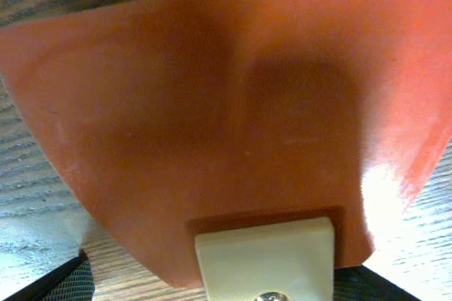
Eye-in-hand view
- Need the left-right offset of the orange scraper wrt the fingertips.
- right: 0.005 m
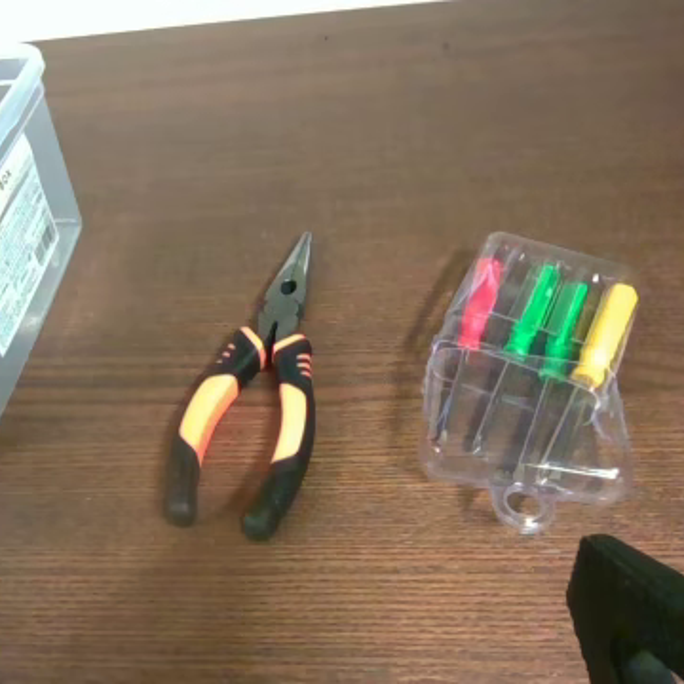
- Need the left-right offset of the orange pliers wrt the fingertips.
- left: 0.012 m
